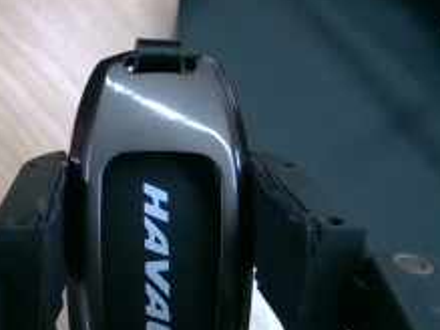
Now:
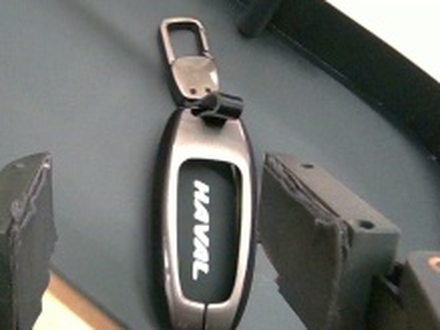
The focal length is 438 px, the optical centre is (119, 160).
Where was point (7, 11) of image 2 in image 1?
[279, 33]
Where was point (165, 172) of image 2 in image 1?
moved
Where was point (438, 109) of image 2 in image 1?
out of view
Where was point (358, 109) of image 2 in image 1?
out of view
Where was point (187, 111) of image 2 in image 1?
moved
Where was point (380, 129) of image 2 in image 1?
out of view
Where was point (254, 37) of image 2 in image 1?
out of view
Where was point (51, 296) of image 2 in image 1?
hidden
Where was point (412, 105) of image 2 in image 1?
out of view
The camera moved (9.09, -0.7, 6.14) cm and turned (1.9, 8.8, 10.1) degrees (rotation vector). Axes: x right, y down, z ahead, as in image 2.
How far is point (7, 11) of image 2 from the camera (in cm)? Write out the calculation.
In image 1: (279, 33)
Lens distortion: small
Without the rotation = (279, 33) rotated by (-1.9, -8.8, -10.1) degrees = (184, 34)
Disparity in x = 184 - 7 = 177 px
Pixels from centre = 184 - 119 = 65 px
Depth = (focal length · move right - pixels from centre · move ahead) / disparity = (438 · 9.09 - 65 · 6.14) / 177 = (3981.42 - 399.1) / 177 = 3582.32 / 177 = 20.2 cm
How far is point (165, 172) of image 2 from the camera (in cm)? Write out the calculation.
In image 1: it moved, so can't triangulate
Depth ≈ 17.2 cm
